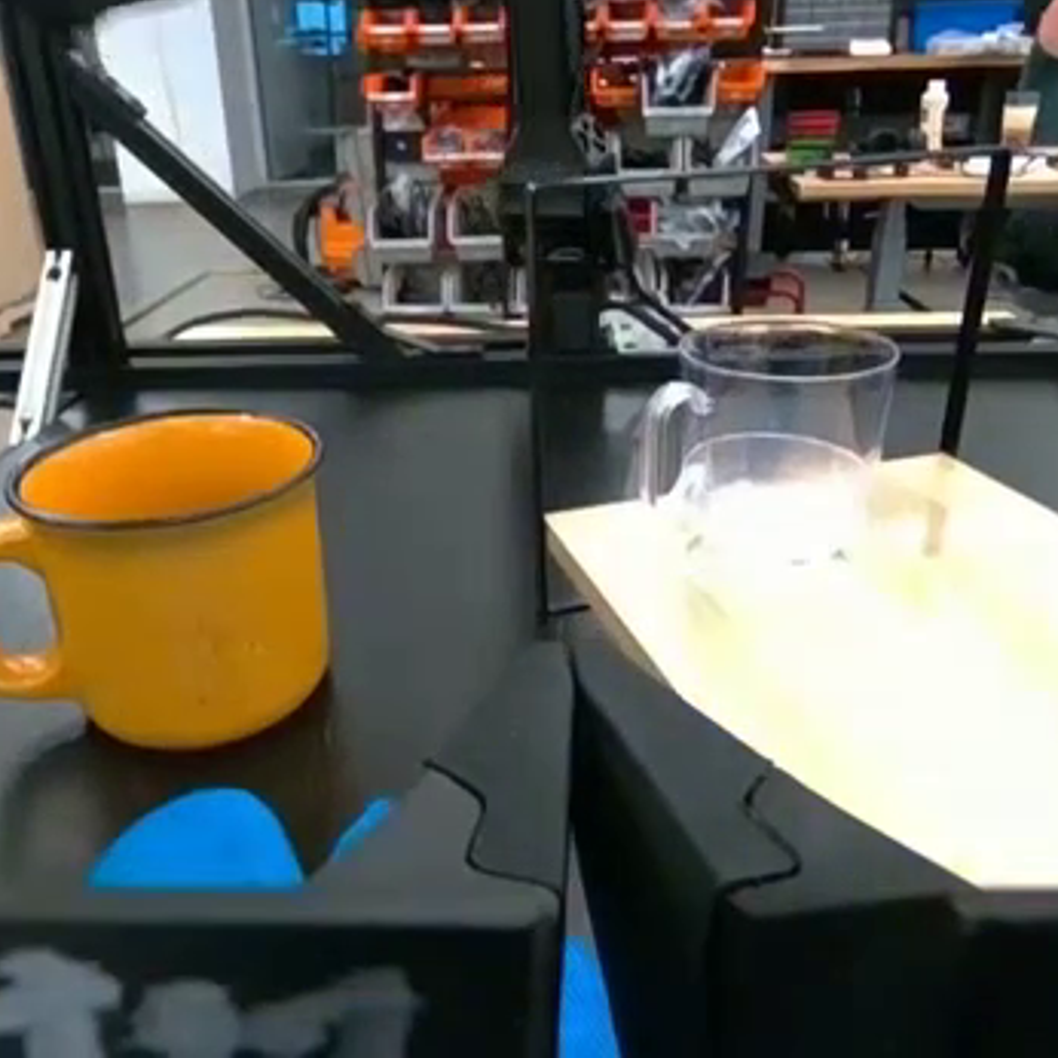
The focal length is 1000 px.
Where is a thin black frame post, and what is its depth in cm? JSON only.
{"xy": [989, 221], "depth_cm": 41.5}
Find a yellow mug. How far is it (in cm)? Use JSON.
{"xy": [160, 527], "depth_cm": 31.0}
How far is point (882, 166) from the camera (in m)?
2.117
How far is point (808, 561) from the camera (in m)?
0.351
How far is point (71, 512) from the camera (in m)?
0.365
